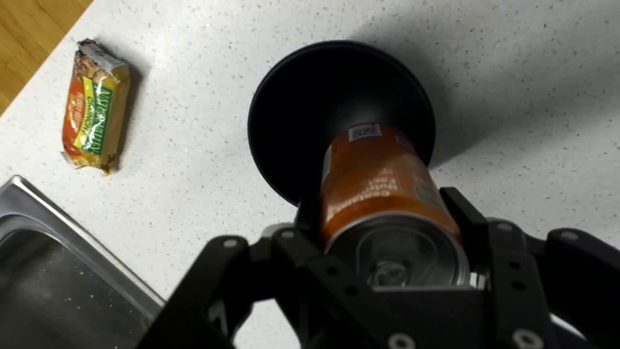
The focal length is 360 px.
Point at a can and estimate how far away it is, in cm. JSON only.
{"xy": [390, 233], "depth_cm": 12.9}
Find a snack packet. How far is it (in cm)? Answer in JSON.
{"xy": [100, 78], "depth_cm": 26.9}
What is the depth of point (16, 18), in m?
1.19
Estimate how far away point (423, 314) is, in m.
0.09
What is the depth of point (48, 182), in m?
0.36
